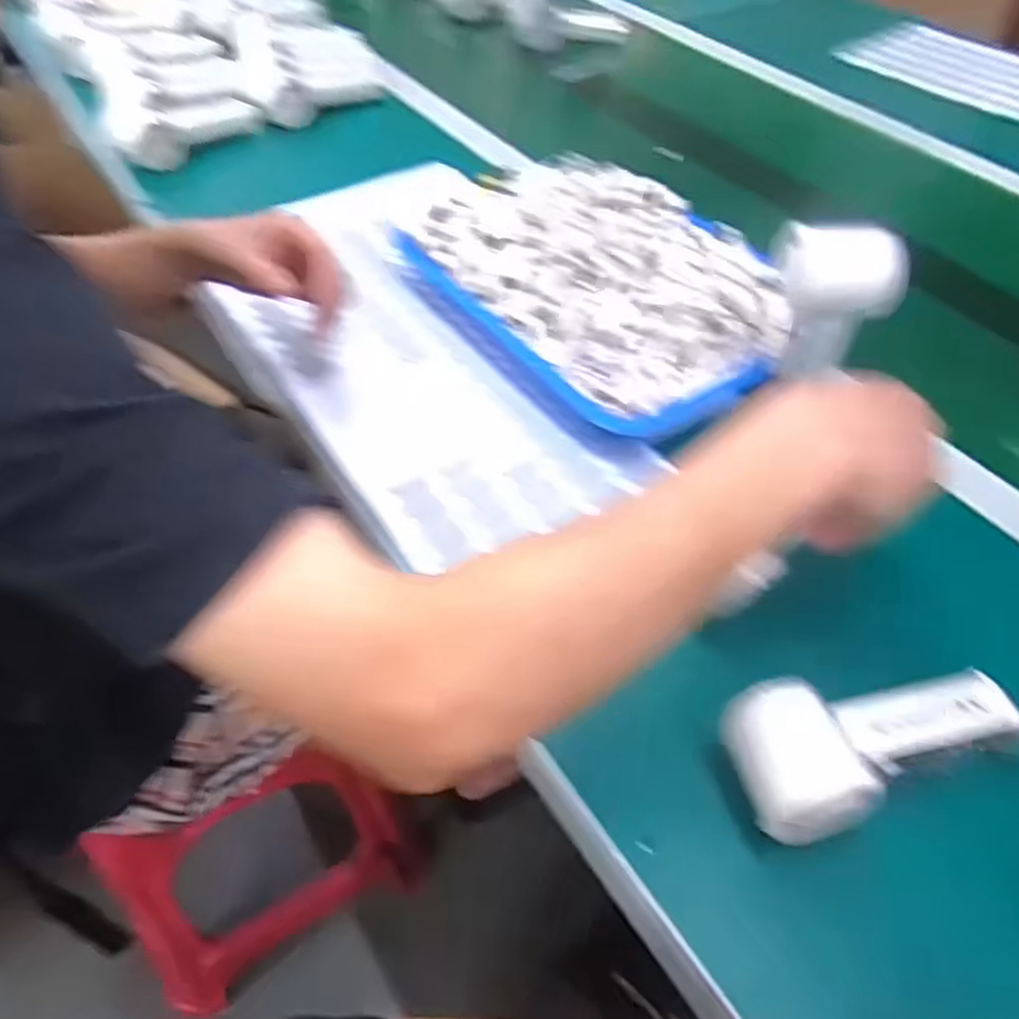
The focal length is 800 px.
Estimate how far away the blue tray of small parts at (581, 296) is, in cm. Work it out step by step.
Edges: (485, 178), (737, 402)
Real span: about 28.5 cm
Apparent span = sqrt((737 - 485)^2 + (402 - 178)^2) = 337 px
Depth = focal length * real span / apparent span = 800 * 28.5 / 337 = 67.7 cm
